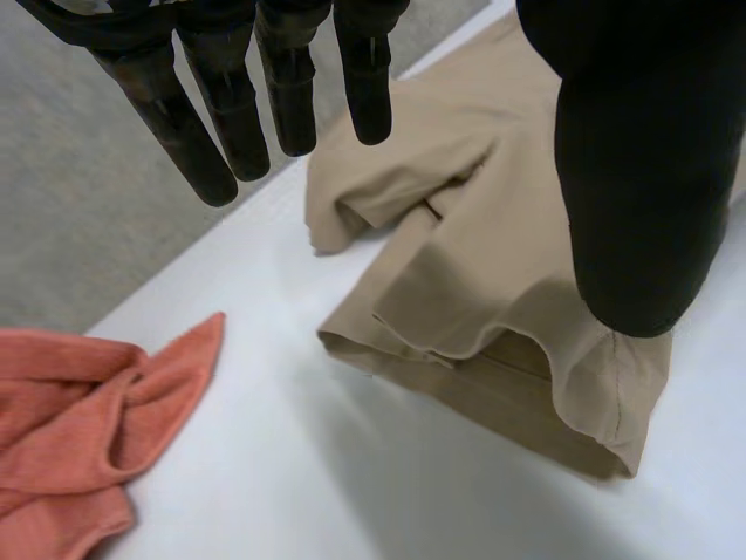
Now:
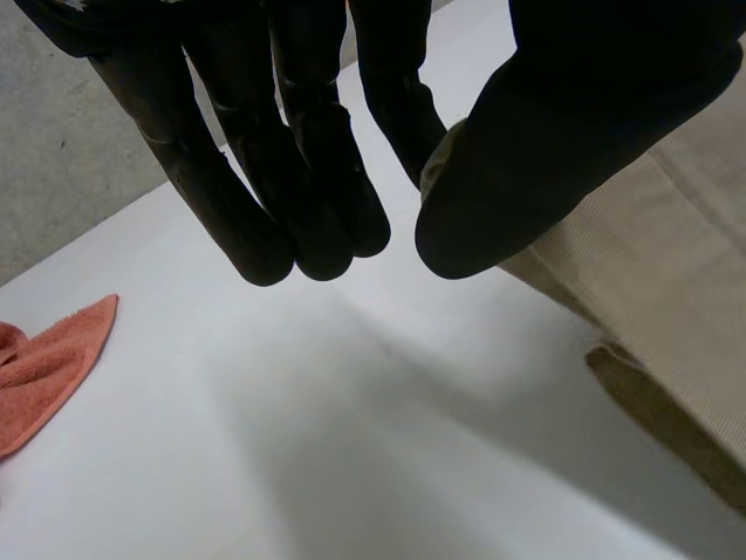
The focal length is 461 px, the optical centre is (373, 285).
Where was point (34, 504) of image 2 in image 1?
[169, 522]
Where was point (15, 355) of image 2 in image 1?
[140, 374]
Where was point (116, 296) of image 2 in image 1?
[222, 314]
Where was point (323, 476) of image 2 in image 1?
[450, 517]
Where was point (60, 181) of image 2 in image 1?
[163, 201]
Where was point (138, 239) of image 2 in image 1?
[236, 253]
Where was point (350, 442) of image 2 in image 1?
[476, 480]
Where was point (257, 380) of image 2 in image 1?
[367, 405]
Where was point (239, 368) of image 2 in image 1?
[348, 391]
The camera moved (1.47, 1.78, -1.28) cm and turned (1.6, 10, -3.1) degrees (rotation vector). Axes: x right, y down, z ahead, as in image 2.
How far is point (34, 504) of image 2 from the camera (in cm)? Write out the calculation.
Match in image 1: (169, 522)
Lens distortion: small
Corrected for the turn = (169, 522) rotated by (-1.6, -10, 3.1) degrees = (44, 549)
Shift in y = 549 − 504 = 45 px
Pixels from centre = 549 − 285 = 264 px
Depth = (focal length × move down − pixels from centre × move ahead) / shift = (461 × 1.78 − 264 × (-1.28)) / 45 = (820.58 − (-337.92)) / 45 = 1158.5 / 45 = 25.7 cm
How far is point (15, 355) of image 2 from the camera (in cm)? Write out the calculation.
Match in image 1: (140, 374)
Lens distortion: small
Corrected for the turn = (140, 374) rotated by (-1.6, -10, 3.1) degrees = (20, 382)
Shift in y = 382 − 355 = 27 px
Pixels from centre = 382 − 285 = 97 px
Depth = (focal length × move down − pixels from centre × move ahead) / shift = (461 × 1.78 − 97 × (-1.28)) / 27 = (820.58 − (-124.16)) / 27 = 944.74 / 27 = 35.0 cm
